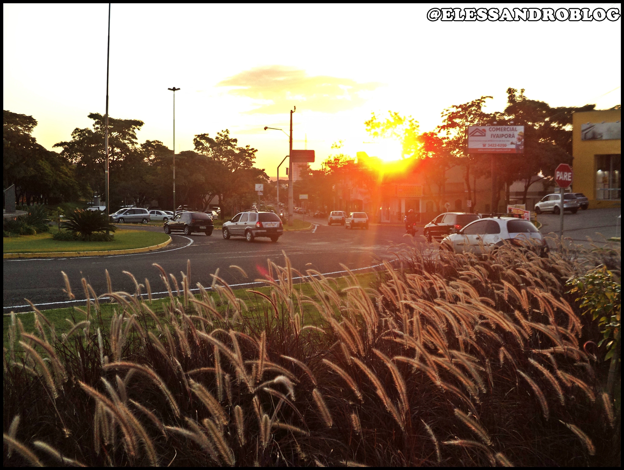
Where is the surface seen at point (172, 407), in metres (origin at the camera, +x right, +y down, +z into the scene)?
(-0.65, 0.80, 2.42)

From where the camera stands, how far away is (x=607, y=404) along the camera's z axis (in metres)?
2.55

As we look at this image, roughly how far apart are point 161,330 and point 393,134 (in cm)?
6430

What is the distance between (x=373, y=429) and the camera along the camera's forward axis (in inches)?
110

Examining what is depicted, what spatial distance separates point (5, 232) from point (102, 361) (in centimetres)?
2778

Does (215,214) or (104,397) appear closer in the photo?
(104,397)

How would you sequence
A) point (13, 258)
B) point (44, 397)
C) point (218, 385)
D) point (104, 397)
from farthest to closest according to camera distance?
point (13, 258) → point (44, 397) → point (218, 385) → point (104, 397)

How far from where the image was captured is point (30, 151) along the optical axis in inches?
2302

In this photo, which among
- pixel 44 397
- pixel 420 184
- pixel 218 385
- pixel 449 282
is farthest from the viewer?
pixel 420 184

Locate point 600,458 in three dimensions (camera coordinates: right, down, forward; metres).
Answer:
(1.52, 1.17, 2.73)

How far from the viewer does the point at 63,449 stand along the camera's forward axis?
266 centimetres

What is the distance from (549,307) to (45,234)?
29476 mm

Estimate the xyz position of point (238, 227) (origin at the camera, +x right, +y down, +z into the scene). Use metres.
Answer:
(-4.35, -0.45, 30.69)

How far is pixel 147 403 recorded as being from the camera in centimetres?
303

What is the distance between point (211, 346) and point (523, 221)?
14.1 m

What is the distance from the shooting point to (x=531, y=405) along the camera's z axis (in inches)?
127

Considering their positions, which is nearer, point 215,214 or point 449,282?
point 449,282

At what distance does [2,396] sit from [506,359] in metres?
3.34

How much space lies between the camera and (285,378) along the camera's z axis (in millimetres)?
2371

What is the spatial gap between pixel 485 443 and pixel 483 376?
685mm

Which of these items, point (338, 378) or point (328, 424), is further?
point (338, 378)

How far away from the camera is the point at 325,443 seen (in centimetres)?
274

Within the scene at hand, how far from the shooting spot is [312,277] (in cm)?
444
